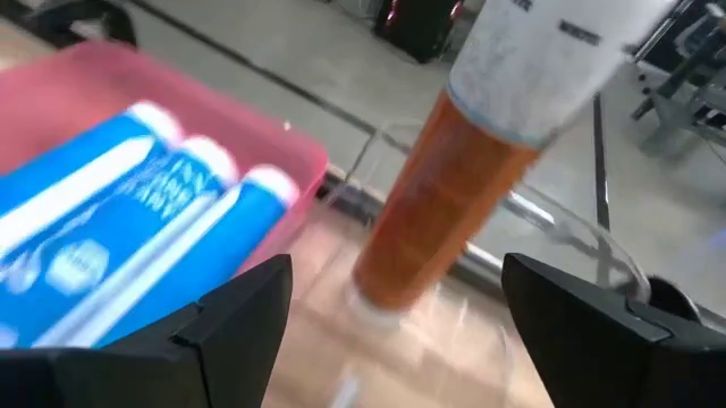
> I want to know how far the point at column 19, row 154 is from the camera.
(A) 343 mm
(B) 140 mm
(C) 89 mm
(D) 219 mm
(D)
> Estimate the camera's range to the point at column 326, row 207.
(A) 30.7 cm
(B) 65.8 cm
(A)
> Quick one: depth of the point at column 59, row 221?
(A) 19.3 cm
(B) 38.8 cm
(A)
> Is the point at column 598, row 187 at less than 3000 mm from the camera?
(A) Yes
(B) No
(A)
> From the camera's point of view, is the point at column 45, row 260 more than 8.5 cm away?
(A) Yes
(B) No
(A)
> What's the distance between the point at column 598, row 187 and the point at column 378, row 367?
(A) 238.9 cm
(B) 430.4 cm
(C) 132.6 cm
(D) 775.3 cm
(A)
